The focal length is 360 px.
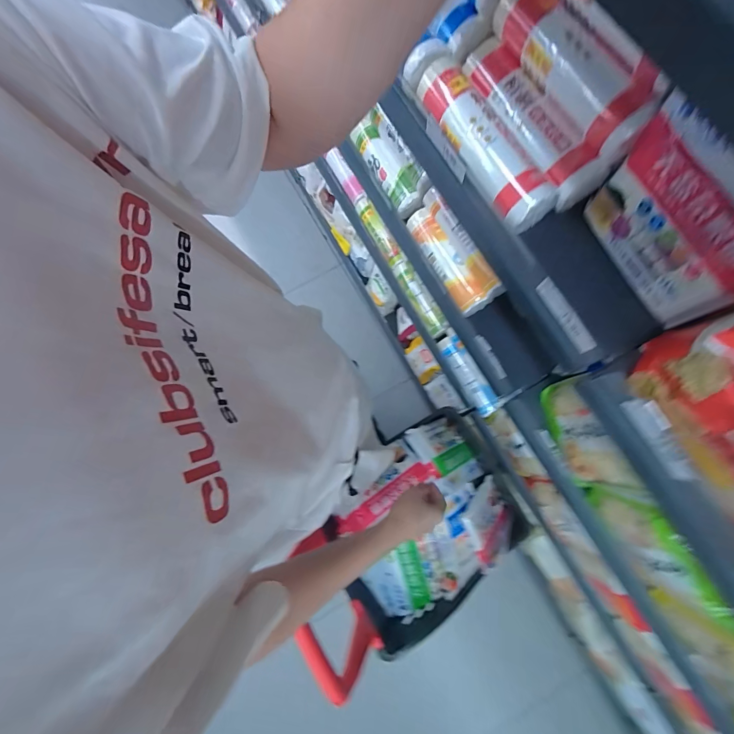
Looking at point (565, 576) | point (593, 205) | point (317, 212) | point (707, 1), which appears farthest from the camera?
point (317, 212)

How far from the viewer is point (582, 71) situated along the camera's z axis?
1.347ft

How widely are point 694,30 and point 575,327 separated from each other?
0.28 m

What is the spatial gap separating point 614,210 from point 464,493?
2.342ft

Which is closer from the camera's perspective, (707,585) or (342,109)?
(342,109)

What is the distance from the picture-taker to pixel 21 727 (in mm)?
112

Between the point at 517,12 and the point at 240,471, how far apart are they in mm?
610

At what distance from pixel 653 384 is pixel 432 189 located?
52.8 cm

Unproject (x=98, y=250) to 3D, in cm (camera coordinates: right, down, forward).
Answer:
(-15.5, -6.7, 20.6)

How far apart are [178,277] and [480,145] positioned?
405 mm

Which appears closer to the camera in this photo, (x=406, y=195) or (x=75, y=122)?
(x=75, y=122)

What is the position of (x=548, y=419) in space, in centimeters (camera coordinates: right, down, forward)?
(35.5, 10.2, 69.2)

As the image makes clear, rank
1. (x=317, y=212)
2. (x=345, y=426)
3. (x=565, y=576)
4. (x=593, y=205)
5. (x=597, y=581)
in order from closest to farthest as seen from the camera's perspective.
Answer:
(x=345, y=426) → (x=593, y=205) → (x=597, y=581) → (x=565, y=576) → (x=317, y=212)

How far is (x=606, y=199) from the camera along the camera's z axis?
1.458ft

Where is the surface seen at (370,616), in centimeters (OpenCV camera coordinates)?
(0.9, 54.8, 77.9)

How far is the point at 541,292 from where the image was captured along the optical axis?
1.496 ft

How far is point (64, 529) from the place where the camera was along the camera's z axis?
5.45 inches

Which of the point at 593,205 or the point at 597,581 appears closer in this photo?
the point at 593,205

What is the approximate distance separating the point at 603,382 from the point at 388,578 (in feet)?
2.21

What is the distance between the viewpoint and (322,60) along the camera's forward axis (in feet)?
0.81

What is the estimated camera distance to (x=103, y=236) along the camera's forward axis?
20.9 cm

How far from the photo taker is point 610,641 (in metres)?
0.94

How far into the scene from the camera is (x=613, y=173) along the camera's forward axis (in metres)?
0.43
